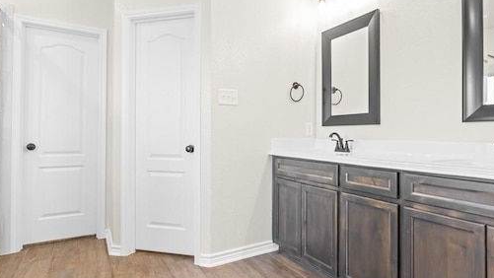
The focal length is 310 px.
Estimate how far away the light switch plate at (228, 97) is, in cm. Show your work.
Edge pixels: (218, 97), (238, 97)
Physical span ≈ 17.1 cm
Apparent span = 238 − 218 = 20 px
Distance = focal length × physical span / apparent span = 310 × 17.1 / 20 = 265.1 cm
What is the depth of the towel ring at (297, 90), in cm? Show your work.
Edge pixels: (296, 81), (296, 102)
Physical span ≈ 19.6 cm
Apparent span = 102 − 81 = 21 px
Distance = focal length × physical span / apparent span = 310 × 19.6 / 21 = 289.3 cm
